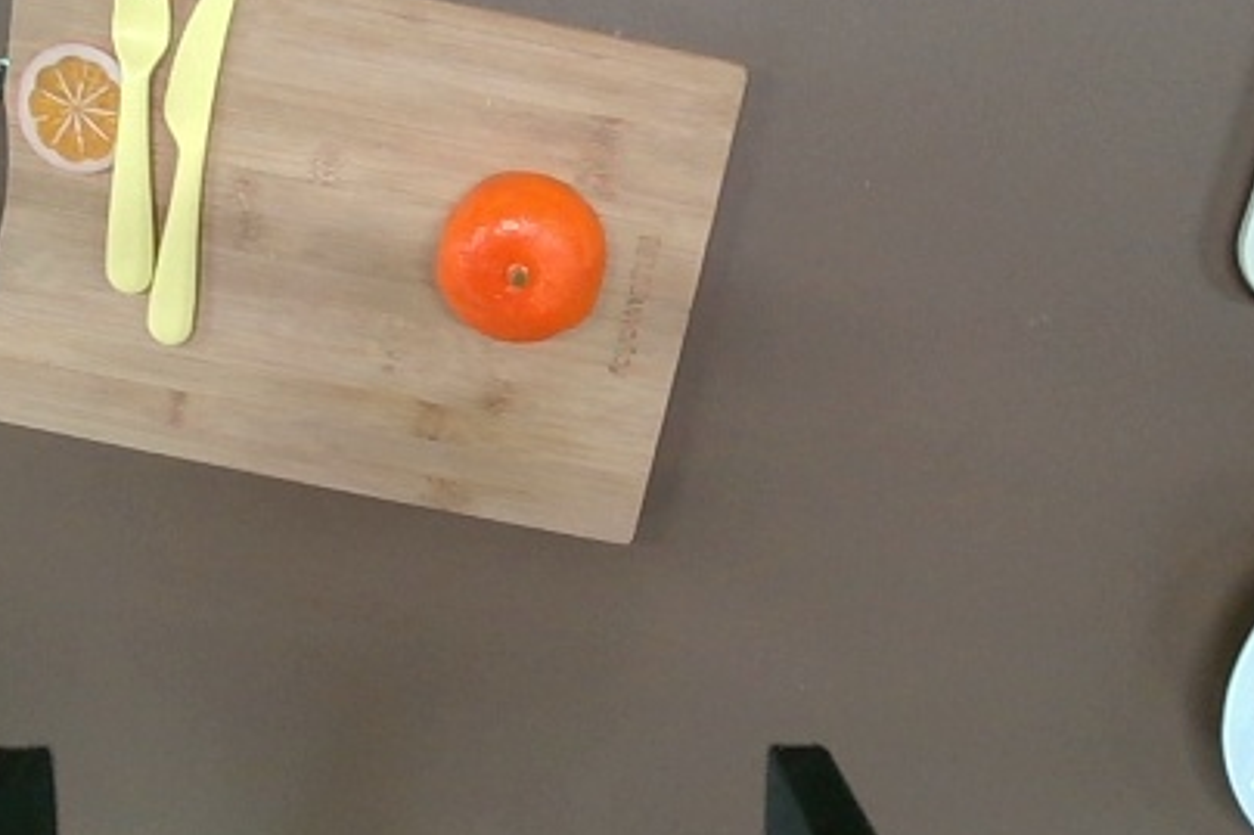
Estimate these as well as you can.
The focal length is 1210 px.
is the orange at (x=519, y=274) too wide for a gripper opening of 30 mm?
(a) Yes (b) No
Answer:
a
The location of the cutting board at (x=333, y=374): how do I move the orange at (x=519, y=274) there, using the camera's left/right, up/down and forward/back?
(a) 87 mm to the right; 45 mm down; 76 mm forward (b) 87 mm to the right; 45 mm up; 76 mm forward (c) 87 mm to the left; 45 mm down; 76 mm forward (d) 87 mm to the left; 45 mm up; 76 mm forward
Answer:
c
